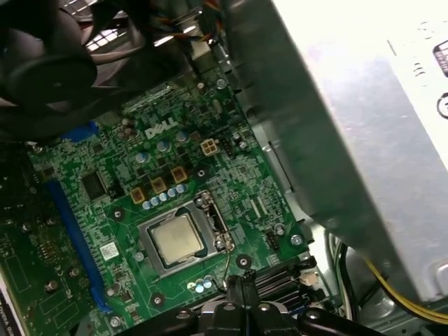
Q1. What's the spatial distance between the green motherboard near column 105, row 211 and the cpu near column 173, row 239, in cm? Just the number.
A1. 6.1

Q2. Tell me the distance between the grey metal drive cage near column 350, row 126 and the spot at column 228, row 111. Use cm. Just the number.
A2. 15.0

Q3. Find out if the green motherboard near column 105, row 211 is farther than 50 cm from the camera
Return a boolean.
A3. False

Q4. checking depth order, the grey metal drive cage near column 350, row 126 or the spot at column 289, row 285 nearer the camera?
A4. grey metal drive cage near column 350, row 126

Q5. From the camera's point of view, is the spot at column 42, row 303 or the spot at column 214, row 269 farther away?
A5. spot at column 214, row 269

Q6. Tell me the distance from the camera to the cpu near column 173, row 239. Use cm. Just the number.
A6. 20.9

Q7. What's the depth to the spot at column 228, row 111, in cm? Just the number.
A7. 21.2

